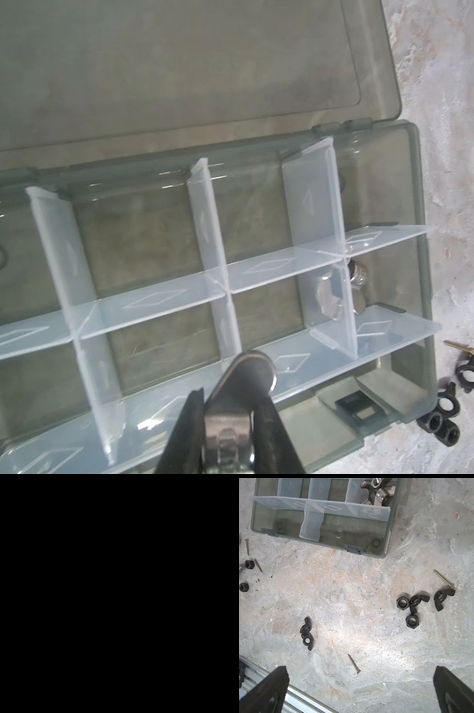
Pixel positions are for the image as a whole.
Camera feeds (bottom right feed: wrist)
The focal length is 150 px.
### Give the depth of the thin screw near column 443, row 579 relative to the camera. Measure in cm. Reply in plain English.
It's roughly 24.4 cm from the lens.

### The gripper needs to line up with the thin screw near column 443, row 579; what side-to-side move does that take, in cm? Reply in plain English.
Something like 14.0 cm right.

